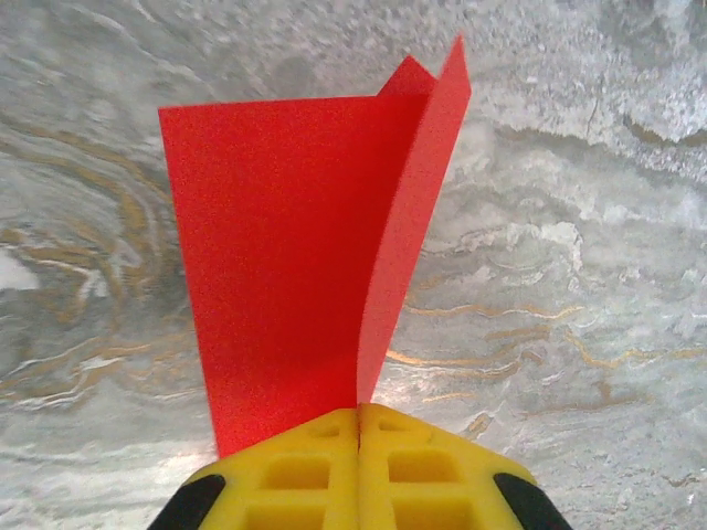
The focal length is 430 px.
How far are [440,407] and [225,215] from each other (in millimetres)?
90

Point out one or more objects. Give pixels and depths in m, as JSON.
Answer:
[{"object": "paper", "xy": [298, 276], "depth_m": 0.115}]

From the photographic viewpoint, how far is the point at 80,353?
12.2 centimetres

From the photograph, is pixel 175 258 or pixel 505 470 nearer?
pixel 505 470

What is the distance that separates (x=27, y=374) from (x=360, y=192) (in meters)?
0.107

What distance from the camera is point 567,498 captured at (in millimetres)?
154

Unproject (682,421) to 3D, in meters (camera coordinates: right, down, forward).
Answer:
(0.118, 0.056, 0.155)

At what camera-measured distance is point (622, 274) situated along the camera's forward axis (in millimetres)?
140

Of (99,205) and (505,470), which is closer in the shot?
(505,470)

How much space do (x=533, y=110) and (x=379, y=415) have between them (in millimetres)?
99

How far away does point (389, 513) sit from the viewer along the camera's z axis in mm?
55

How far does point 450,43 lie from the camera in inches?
4.72

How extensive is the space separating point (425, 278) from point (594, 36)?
0.086m

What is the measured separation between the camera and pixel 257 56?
11.4 cm

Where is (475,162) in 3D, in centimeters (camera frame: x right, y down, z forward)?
(3.6, -3.0, 12.7)

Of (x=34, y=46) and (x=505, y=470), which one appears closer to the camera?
(x=505, y=470)

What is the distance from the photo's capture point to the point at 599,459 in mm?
153

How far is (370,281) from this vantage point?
11.9 centimetres
